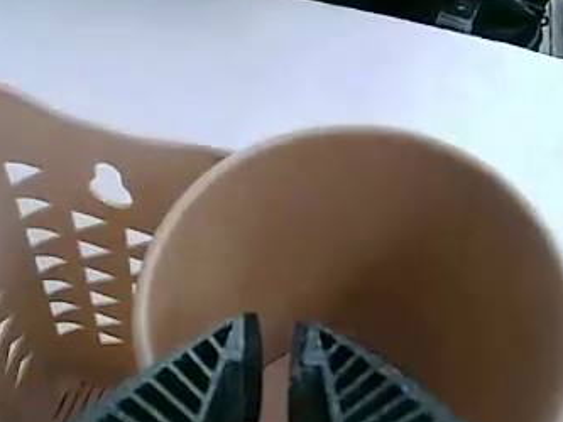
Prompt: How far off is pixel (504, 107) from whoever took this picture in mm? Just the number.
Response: 379

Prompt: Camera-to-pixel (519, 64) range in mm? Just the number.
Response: 394

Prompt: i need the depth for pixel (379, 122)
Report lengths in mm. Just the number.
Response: 367

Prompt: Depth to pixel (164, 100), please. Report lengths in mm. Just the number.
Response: 360

